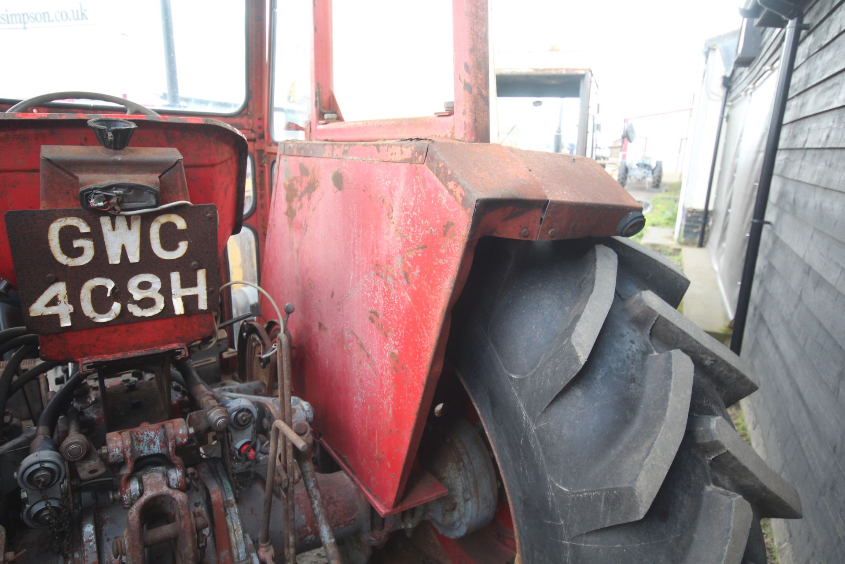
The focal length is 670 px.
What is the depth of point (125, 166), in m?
1.18
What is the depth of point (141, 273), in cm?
120.4
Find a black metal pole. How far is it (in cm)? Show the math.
Pixel: (766, 177)
Edges: (736, 353), (799, 12)
Size in pixels = √((799 - 736)² + (353 - 12)²) = 347 px
Real size ≈ 149.5 cm
Depth = focal length · real size / size in pixels = 670 · 149.5 / 347 = 288.7 cm
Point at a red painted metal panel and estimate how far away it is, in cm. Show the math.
Pixel: (402, 273)
Edges: (316, 428), (491, 146)
Size in pixels = √((491 - 316)² + (428 - 146)²) = 332 px
Real size ≈ 59.1 cm
Depth = focal length · real size / size in pixels = 670 · 59.1 / 332 = 119.3 cm
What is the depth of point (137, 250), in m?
1.18
